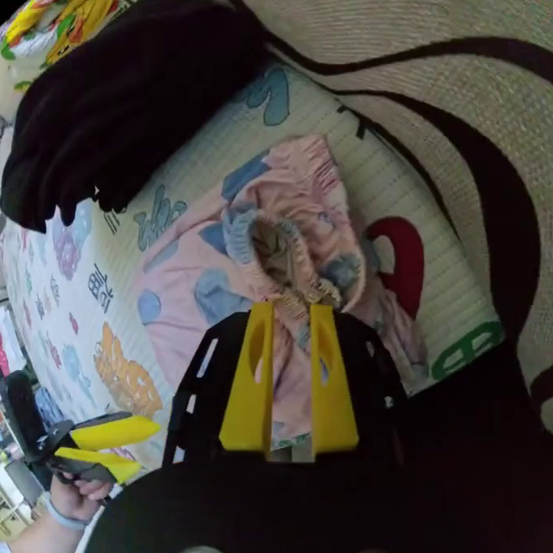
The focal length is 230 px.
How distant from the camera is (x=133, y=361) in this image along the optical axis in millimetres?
291

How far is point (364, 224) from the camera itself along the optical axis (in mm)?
172

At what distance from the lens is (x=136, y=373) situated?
295mm

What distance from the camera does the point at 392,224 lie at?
0.541 ft

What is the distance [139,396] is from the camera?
0.297m

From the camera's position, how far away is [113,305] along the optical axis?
0.936ft

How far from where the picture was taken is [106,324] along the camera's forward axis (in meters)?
0.300

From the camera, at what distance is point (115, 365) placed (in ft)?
1.020
